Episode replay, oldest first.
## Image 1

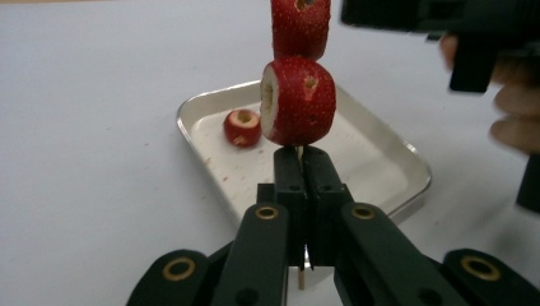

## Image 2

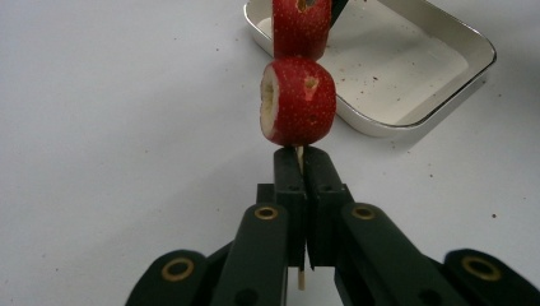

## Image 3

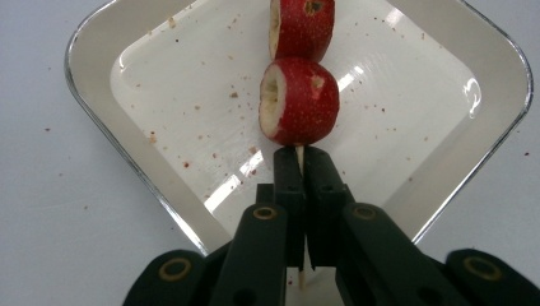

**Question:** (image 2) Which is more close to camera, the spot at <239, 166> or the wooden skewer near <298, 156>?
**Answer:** the wooden skewer near <298, 156>

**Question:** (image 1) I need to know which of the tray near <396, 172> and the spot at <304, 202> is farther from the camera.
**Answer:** the tray near <396, 172>

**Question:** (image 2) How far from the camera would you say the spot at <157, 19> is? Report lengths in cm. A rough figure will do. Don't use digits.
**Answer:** twenty-one centimetres

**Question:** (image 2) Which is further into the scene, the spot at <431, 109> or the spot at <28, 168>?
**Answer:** the spot at <431, 109>

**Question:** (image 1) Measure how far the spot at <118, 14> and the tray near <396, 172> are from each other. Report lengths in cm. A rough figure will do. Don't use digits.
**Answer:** thirty-five centimetres

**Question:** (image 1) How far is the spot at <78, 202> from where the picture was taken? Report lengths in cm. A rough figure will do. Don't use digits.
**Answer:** sixteen centimetres

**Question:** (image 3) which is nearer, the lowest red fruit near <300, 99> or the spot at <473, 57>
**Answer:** the lowest red fruit near <300, 99>

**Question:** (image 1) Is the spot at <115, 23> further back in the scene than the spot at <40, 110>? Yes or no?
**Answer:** yes

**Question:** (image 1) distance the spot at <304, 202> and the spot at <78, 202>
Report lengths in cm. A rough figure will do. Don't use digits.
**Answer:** fifteen centimetres

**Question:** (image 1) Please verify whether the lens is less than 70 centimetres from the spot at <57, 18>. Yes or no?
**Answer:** yes

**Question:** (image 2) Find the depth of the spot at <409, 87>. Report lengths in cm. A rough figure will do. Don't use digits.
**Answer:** nineteen centimetres

